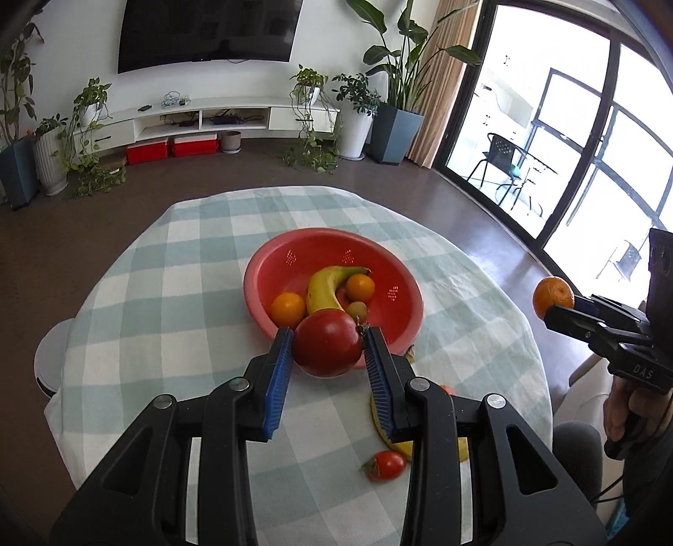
Please determine whether the surface at (x=310, y=155) is closer to the camera than the table located at (x=177, y=294). Write "missing" for anything that's not in the picture.
no
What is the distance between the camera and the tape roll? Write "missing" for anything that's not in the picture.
missing
How far does the red bowl located at (x=396, y=269) sit from the surface at (x=140, y=150)? Write "missing" for anything that's not in the picture.
2.020 m
Check whether the camera can see a small brown fruit.
yes
Point to a tomato. Write "missing" for anything that's not in the picture.
(x=327, y=342)
